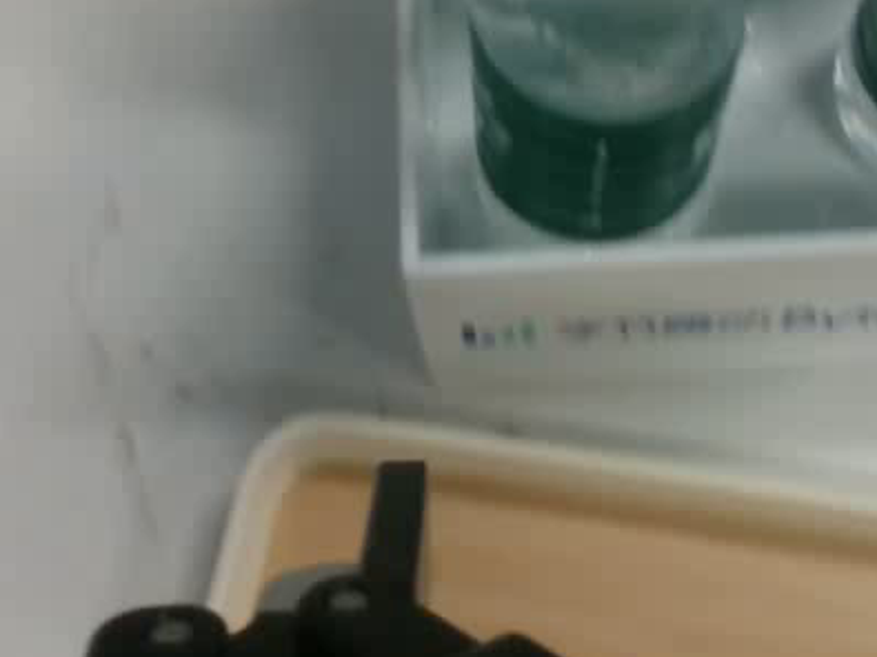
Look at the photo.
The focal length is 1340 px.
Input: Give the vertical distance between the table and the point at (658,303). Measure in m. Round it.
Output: around 0.05 m
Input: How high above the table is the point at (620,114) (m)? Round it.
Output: around 0.10 m
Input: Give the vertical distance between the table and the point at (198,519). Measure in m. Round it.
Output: around 0.00 m
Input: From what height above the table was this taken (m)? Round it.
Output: around 0.34 m
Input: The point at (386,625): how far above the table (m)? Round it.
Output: around 0.21 m
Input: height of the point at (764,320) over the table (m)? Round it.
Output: around 0.04 m
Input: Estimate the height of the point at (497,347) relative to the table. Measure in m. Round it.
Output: around 0.03 m
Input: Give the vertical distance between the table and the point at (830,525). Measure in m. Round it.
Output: around 0.00 m
